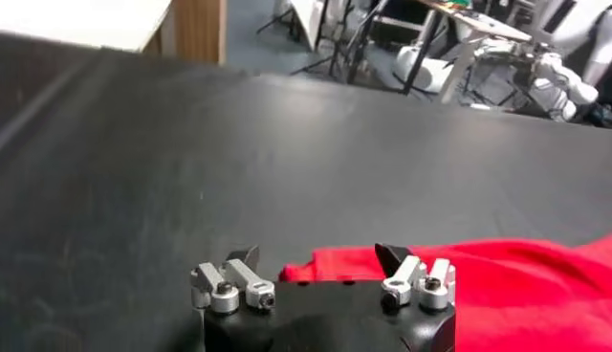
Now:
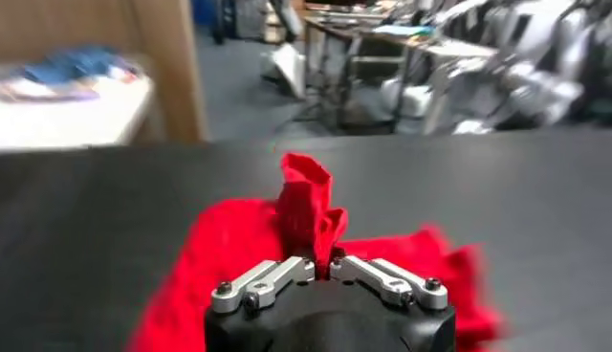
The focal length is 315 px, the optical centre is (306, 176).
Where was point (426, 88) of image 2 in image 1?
[444, 62]
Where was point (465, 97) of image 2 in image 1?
[477, 81]
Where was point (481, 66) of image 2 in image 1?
[510, 49]
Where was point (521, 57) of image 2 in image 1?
[556, 46]
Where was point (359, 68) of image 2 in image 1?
[374, 29]
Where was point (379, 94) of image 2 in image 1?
[394, 59]
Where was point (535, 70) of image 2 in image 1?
[562, 63]
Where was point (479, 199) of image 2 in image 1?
[520, 179]
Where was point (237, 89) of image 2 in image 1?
[247, 26]
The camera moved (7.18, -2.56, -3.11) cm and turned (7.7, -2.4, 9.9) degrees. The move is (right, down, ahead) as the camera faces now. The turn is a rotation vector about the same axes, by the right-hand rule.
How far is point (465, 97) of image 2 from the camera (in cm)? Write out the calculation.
Match in image 1: (477, 81)
Lens distortion: small
Corrected for the turn = (477, 81) rotated by (-7.7, 2.4, -9.9) degrees = (473, 96)
Disparity in x = 473 - 465 = 8 px, too small to triangulate
Estimated depth ≈ 343.5 cm
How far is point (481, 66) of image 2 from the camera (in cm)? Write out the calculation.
Match in image 1: (510, 49)
Lens distortion: small
Corrected for the turn = (510, 49) rotated by (-7.7, 2.4, -9.9) degrees = (497, 60)
Disparity in x = 497 - 481 = 16 px
Pixels from centre = 497 - 306 = 191 px
Depth = (focal length * move right - pixels from centre * move ahead) / disparity = (315 * 7.18 - 191 * (-3.11)) / 16 = (2261.7 - (-594.01)) / 16 = 2855.71 / 16 = 178.5 cm
